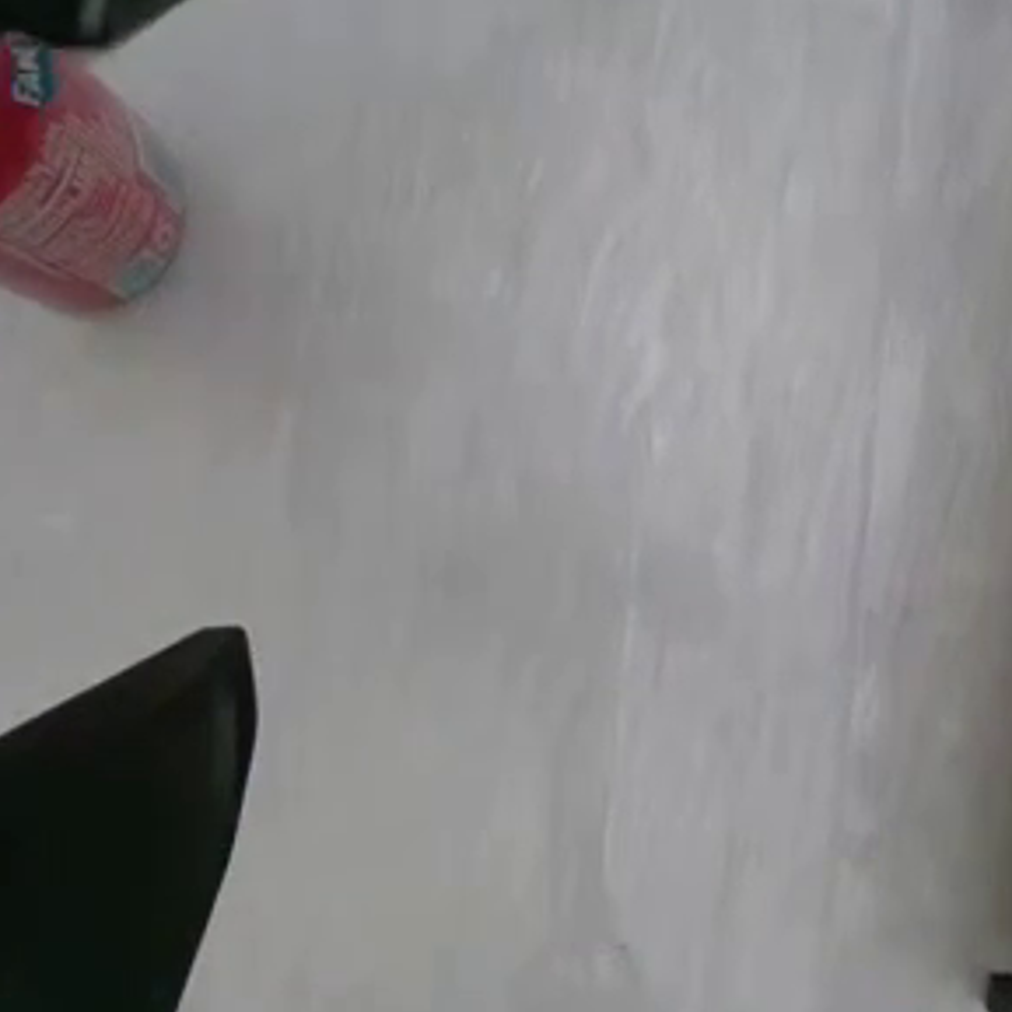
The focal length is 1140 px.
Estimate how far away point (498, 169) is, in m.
0.36
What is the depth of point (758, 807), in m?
0.36
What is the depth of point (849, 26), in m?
0.37
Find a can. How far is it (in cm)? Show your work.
Location: (61, 187)
Endpoints: (8, 285), (90, 76)
Apparent size = √((90 - 8)² + (285 - 76)²) = 225 px
Actual size ≈ 5.7 cm
Distance from the camera = focal length · actual size / apparent size = 1140 · 5.7 / 225 = 28.9 cm
